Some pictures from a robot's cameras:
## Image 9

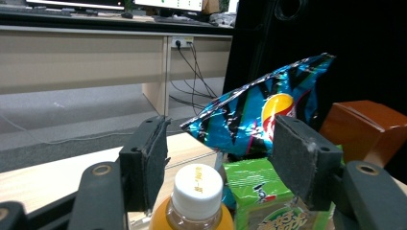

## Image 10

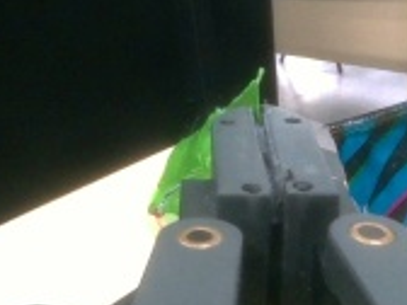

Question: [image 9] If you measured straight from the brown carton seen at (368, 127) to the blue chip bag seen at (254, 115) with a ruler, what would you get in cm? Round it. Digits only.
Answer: 9

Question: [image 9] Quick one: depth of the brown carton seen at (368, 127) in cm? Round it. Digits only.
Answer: 18

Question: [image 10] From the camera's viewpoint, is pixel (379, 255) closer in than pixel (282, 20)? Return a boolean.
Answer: True

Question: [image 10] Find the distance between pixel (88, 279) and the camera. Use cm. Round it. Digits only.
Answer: 43

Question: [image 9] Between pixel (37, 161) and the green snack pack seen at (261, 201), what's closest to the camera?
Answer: green snack pack seen at (261, 201)

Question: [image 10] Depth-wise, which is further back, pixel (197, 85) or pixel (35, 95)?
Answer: pixel (197, 85)

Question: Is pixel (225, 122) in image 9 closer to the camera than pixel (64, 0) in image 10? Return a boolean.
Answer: True

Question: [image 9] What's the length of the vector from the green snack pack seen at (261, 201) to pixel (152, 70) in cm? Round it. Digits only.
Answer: 157

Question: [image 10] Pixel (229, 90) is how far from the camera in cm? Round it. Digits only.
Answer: 151

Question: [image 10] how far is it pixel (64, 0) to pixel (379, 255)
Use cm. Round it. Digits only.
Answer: 132

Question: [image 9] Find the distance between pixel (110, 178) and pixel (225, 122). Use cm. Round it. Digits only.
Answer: 15

